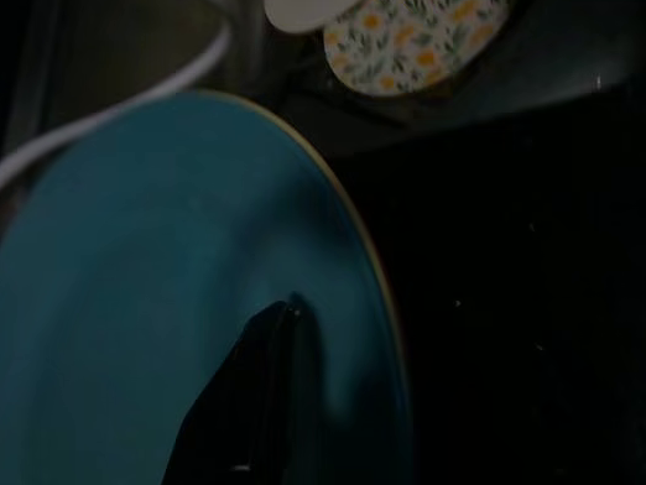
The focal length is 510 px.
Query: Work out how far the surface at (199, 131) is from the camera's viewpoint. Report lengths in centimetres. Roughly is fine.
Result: That's 13 cm.
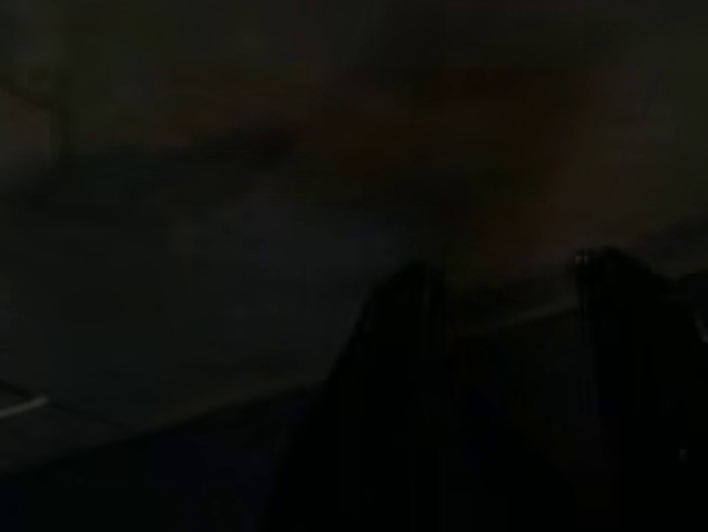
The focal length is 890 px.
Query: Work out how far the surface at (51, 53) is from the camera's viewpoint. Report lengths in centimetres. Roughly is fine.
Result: That's 13 cm.
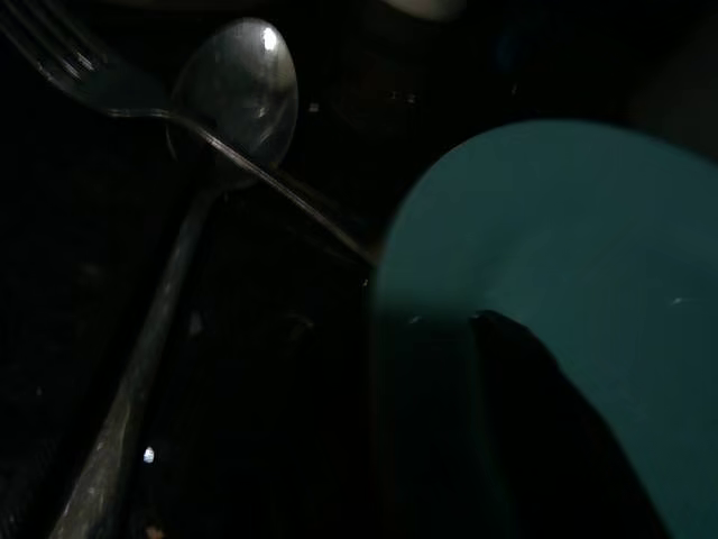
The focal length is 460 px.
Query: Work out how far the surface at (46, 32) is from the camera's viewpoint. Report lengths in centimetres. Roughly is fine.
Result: That's 14 cm.
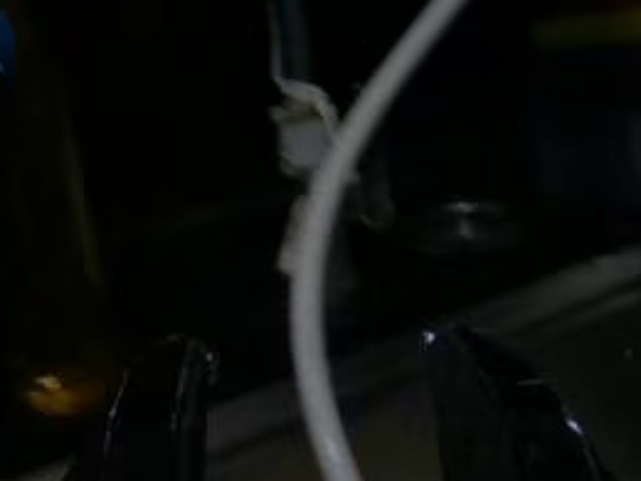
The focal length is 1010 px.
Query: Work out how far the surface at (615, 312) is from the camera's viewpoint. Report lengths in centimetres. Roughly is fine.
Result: That's 58 cm.
